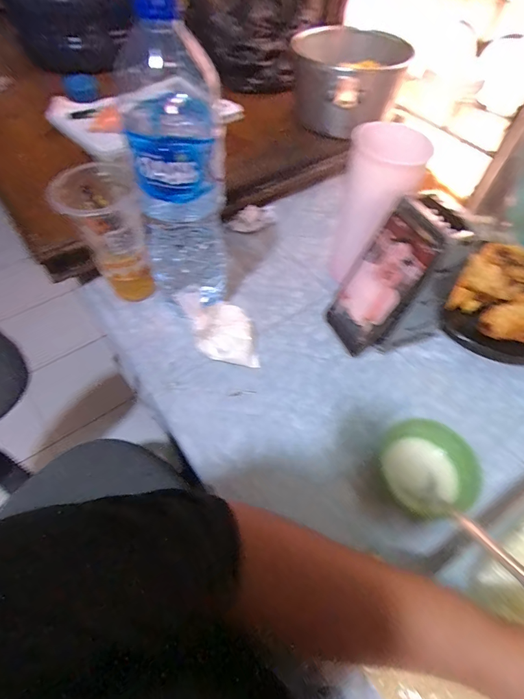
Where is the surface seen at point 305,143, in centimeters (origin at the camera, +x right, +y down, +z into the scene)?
(7.2, -33.7, 59.6)

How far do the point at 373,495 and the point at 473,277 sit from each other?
1.076 ft

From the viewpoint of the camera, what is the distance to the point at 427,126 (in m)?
0.640

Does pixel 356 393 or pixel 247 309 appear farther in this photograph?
pixel 247 309

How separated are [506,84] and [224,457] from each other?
686 millimetres

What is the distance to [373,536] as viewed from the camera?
0.353m

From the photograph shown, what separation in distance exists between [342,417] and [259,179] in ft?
1.337

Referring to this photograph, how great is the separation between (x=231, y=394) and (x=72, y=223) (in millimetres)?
260

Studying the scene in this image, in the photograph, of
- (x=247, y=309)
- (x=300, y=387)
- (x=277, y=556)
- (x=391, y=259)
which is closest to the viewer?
(x=277, y=556)

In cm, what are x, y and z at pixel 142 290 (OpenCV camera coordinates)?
(-16.7, -8.3, 50.8)

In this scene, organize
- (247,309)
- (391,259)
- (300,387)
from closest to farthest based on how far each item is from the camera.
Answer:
(391,259)
(300,387)
(247,309)

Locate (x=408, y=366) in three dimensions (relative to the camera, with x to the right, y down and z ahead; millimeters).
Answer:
(187, 22, 463)

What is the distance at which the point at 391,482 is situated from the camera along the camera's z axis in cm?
36.6

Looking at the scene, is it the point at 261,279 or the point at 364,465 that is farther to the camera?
the point at 261,279

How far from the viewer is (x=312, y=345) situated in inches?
18.83

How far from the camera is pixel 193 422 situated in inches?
16.26

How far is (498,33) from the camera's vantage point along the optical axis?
1.735 feet

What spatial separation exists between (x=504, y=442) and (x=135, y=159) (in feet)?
1.573

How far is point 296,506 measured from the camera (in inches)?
14.62

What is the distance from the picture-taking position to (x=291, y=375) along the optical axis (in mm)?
450

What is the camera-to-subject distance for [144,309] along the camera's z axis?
501 millimetres

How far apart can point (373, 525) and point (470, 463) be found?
0.111m

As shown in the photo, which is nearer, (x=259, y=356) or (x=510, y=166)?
(x=259, y=356)
